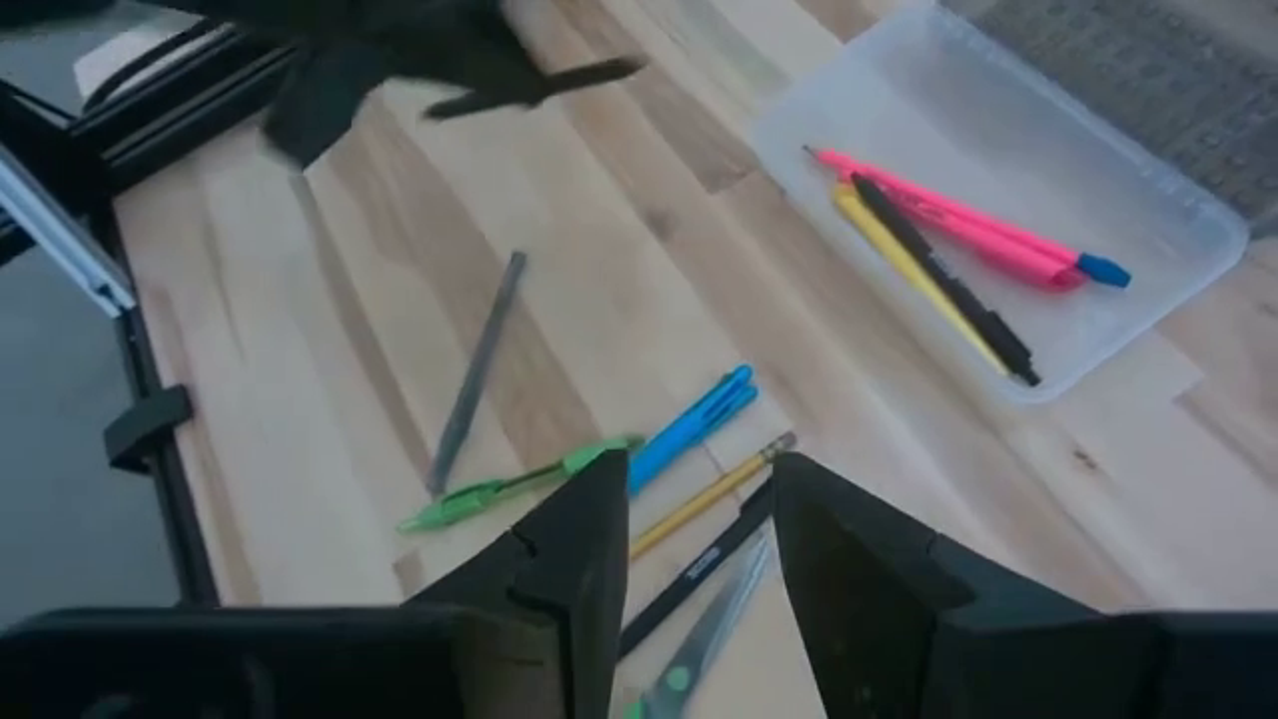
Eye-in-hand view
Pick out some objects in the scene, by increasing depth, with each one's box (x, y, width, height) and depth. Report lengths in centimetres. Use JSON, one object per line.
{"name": "scissors", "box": [625, 535, 144, 184], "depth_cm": 31.1}
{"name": "black pen", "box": [619, 477, 154, 184], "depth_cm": 32.2}
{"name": "black pen", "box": [851, 174, 189, 211], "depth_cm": 32.3}
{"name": "yellow pencil", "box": [629, 431, 168, 130], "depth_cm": 33.1}
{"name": "pink pen", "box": [805, 148, 325, 144], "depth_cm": 33.2}
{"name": "blue pen", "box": [627, 365, 132, 132], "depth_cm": 34.0}
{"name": "green pen", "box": [397, 435, 246, 98], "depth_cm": 34.8}
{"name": "yellow pencil", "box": [833, 184, 175, 191], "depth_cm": 36.6}
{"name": "gray pencil", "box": [427, 252, 100, 247], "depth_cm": 37.1}
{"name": "clear plastic container", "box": [751, 4, 497, 399], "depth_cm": 39.0}

